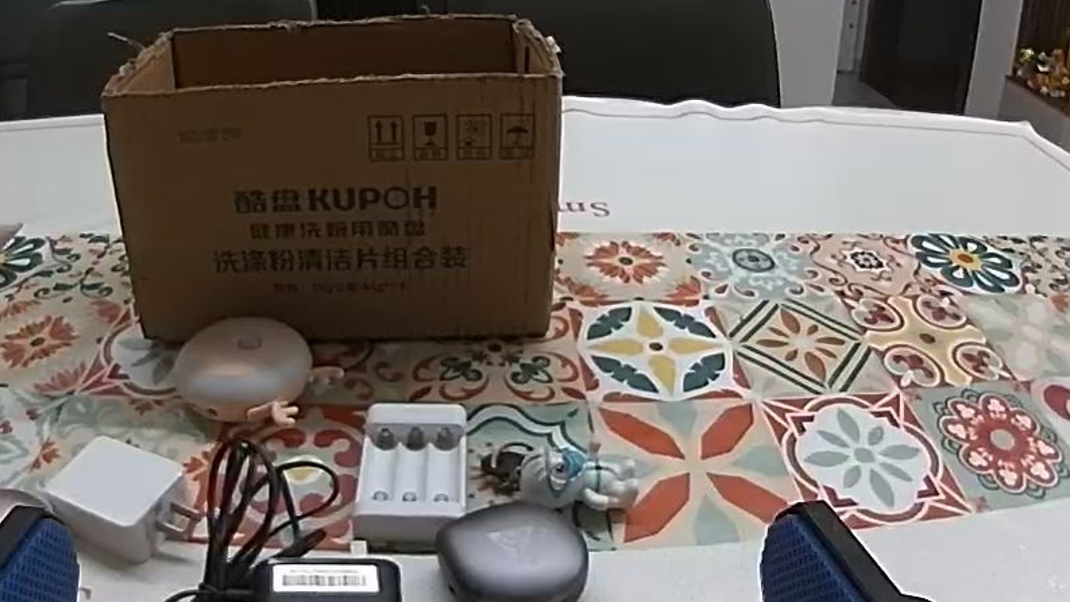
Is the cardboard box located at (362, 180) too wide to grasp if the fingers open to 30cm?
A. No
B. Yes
A

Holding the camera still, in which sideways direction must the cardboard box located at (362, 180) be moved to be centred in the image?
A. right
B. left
A

